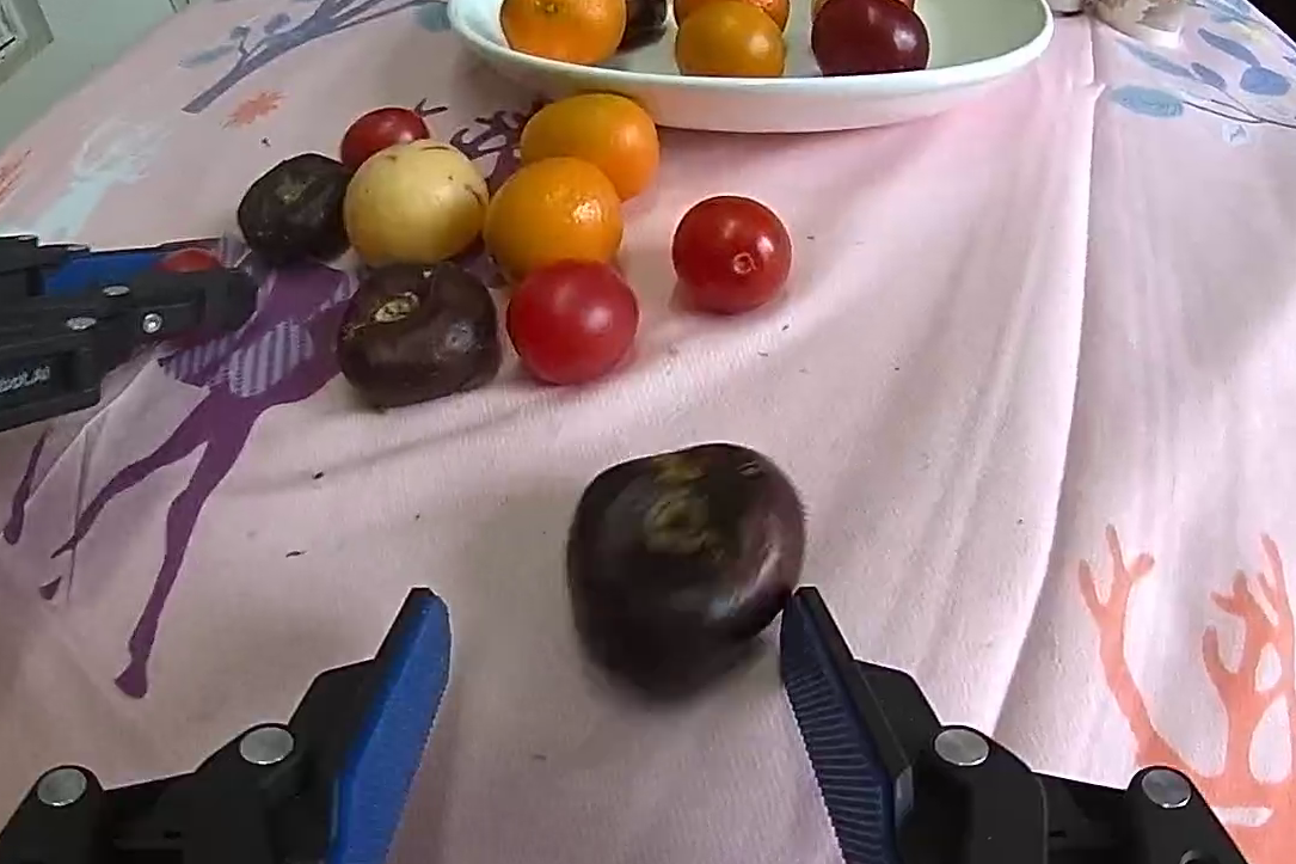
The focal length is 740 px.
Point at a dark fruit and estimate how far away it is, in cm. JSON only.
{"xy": [686, 561], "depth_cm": 11.5}
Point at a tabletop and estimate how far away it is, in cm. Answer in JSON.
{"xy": [1032, 345], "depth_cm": 16.5}
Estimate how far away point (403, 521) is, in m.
0.157
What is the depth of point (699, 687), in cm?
12.6
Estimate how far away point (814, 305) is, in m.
0.184
